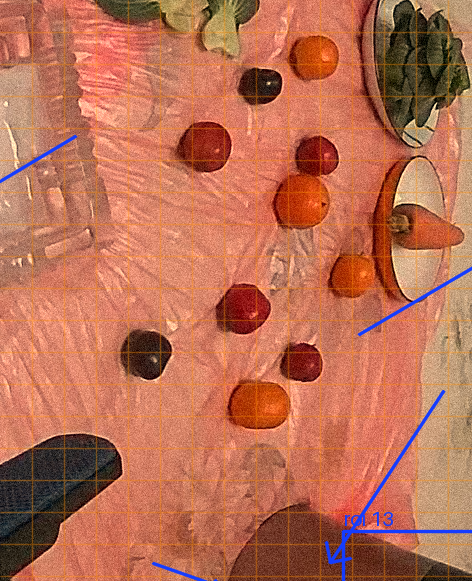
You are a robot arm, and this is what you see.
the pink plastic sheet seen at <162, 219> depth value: 0.33 m.
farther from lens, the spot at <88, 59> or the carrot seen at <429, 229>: The carrot seen at <429, 229>.
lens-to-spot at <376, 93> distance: 0.50 m.
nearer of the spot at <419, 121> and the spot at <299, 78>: The spot at <299, 78>.
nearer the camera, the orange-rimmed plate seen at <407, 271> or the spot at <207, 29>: The spot at <207, 29>.
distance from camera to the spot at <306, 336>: 0.47 m.
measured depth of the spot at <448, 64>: 0.47 m.
